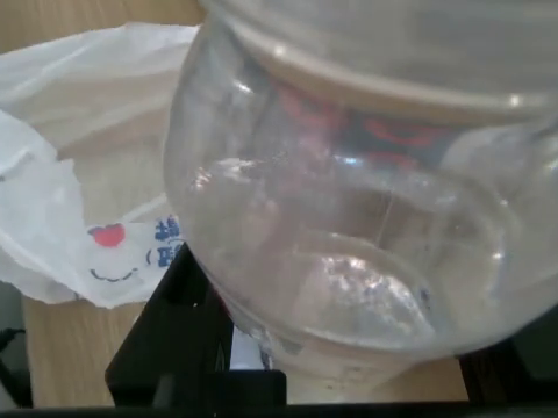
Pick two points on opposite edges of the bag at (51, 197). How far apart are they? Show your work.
Actual span ≈ 23.0 cm
Endpoints: (44, 299), (64, 38)
Span in the image = √((64 − 44)² + (299 − 38)²) = 262 px
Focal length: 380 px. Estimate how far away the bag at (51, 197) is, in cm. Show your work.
Depth = focal length × actual span ÷ span in the image = 380 × 23.0 ÷ 262 = 33.4 cm
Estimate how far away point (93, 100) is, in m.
0.36
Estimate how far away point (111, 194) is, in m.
0.38
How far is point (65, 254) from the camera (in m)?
0.26
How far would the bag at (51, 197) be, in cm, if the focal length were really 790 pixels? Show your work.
Depth = focal length × actual span ÷ span in the image = 790 × 23.0 ÷ 262 = 69.4 cm
